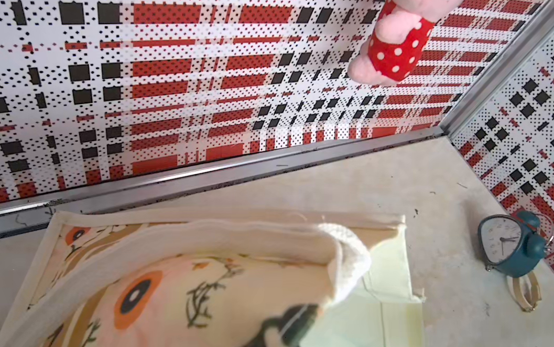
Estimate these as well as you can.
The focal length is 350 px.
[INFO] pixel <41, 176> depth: 46 cm
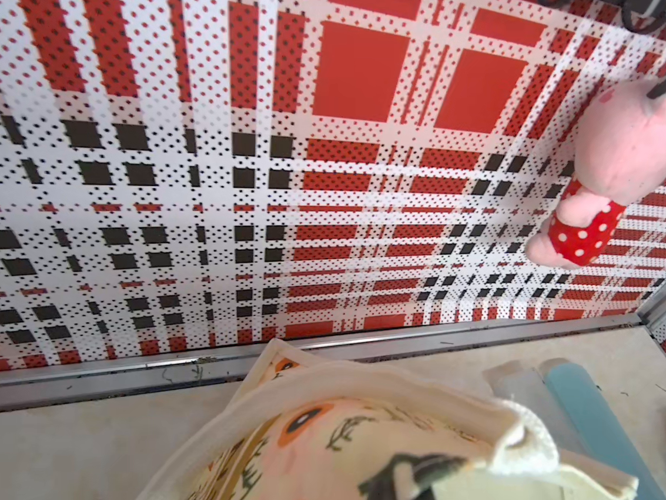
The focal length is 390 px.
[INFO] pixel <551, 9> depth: 31 cm
